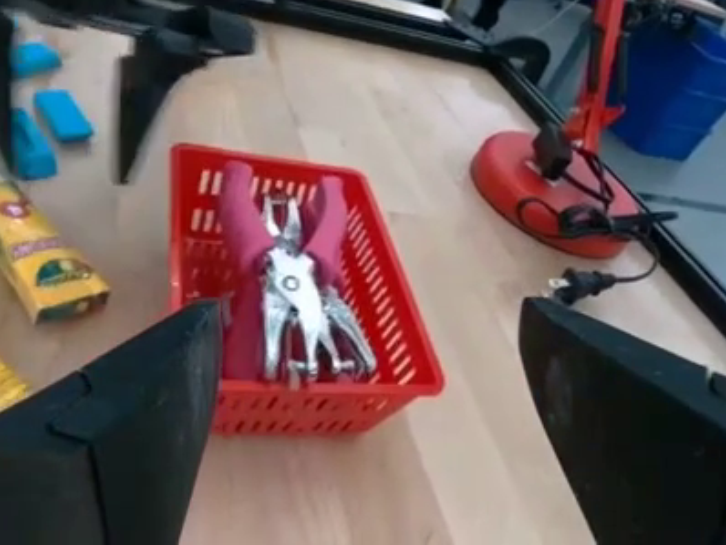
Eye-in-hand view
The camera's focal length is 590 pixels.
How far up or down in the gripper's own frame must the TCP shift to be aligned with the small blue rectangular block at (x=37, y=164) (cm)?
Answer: Down 3.5 centimetres.
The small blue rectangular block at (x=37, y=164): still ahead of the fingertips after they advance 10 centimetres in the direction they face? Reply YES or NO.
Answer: YES.
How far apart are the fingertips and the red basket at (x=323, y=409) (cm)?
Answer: About 14.7 centimetres.
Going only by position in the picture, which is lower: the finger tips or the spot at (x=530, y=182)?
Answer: The finger tips.
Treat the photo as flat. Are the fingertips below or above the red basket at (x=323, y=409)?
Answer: Above.
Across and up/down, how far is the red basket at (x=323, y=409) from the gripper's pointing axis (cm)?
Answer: Left 0.6 centimetres, then down 10.3 centimetres.
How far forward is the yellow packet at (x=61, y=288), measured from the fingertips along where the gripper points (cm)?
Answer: About 14.3 centimetres.
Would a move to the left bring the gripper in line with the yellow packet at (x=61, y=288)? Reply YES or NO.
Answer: YES.
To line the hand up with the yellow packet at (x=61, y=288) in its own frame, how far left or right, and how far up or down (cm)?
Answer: Left 12.5 centimetres, then down 6.8 centimetres.
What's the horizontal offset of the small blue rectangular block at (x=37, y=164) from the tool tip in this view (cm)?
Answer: Left 17.1 centimetres.
